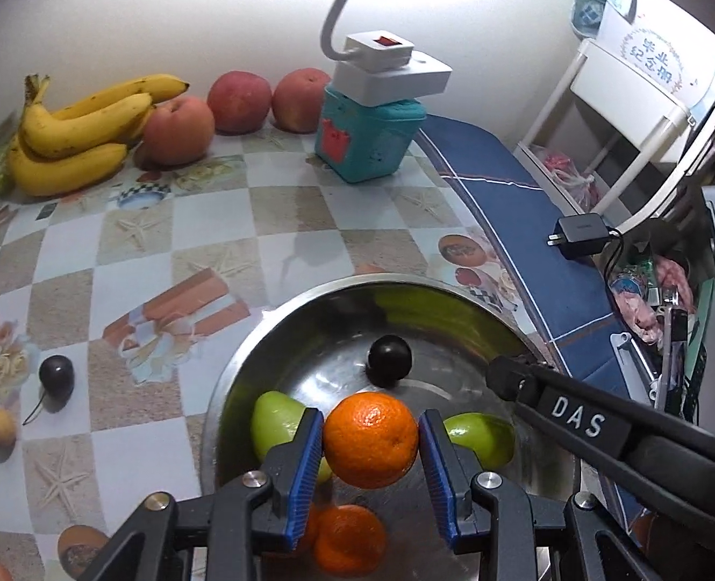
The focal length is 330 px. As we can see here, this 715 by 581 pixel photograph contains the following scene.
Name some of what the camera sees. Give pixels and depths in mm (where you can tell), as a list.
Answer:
- stem (36, 406)
- steel bowl (307, 302): 187 mm
- black charger (579, 234): 334 mm
- small yellow-brown fruit (0, 425)

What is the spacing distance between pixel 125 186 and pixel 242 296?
0.583 feet

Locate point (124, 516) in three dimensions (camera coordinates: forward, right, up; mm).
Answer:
(116, -132, -119)

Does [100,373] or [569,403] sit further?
[100,373]

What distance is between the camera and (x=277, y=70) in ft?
1.151

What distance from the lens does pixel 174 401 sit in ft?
0.540

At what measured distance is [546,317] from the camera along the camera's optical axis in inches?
11.17

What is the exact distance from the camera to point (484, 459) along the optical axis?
0.522 feet

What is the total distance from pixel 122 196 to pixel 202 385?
19.8 cm

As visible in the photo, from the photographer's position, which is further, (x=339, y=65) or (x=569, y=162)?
(x=569, y=162)

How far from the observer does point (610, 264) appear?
392 mm

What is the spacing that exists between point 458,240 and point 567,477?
22.8 centimetres

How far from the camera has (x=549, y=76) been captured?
1.445ft

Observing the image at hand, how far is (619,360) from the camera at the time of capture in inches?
11.25

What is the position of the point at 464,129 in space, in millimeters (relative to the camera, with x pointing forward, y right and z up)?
(488, 174, 274)

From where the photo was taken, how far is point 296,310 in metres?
0.182

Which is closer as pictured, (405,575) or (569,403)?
(569,403)

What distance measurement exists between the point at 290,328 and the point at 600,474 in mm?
285
